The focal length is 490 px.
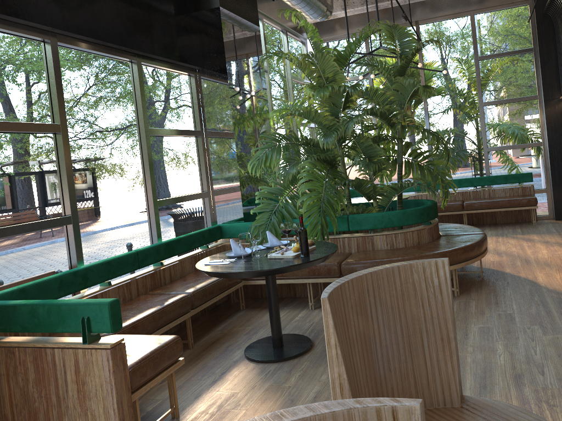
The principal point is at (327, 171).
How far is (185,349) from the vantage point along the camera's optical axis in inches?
159

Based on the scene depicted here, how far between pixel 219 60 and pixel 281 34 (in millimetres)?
3059

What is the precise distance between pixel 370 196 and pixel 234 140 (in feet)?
5.47

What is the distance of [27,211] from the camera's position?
3.42m

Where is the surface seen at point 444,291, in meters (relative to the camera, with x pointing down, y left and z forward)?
(0.34, -0.33, 1.38)

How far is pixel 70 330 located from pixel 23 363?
0.36 metres

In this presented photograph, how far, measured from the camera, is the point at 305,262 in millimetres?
3355

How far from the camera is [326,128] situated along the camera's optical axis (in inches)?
224

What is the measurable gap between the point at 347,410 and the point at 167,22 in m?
5.01

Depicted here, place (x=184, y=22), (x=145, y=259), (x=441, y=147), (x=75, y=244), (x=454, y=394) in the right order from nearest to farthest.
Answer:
(x=454, y=394) → (x=75, y=244) → (x=145, y=259) → (x=184, y=22) → (x=441, y=147)

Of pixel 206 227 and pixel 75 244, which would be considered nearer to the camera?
pixel 75 244

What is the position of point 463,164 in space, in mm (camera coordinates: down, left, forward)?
(-134, -2470, 8849)

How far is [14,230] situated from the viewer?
325 centimetres

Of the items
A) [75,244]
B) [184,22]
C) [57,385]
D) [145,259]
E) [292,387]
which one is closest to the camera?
[57,385]

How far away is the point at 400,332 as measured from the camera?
4.45ft

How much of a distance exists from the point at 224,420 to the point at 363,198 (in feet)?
17.6

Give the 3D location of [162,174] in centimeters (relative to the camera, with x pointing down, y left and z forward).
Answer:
(2, 166, 490)

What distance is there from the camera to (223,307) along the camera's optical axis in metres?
5.17

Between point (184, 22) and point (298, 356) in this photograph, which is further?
point (184, 22)

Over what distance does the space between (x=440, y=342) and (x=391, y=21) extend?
27.4ft

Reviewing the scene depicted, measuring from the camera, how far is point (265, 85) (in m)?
6.41

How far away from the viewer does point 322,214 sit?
484 centimetres

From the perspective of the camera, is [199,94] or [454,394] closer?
[454,394]
